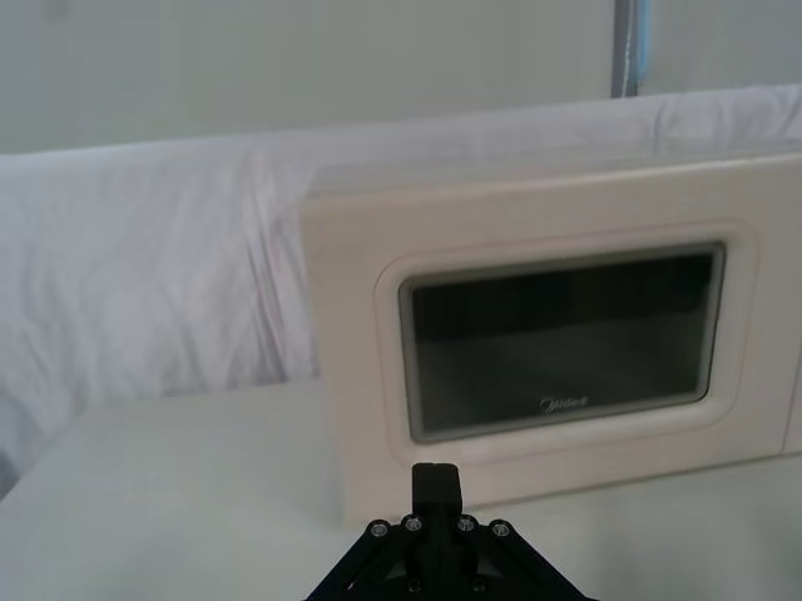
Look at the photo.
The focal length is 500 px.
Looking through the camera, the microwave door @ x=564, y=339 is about 34.6 cm away.
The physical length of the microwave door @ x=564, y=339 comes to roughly 22.7 cm.
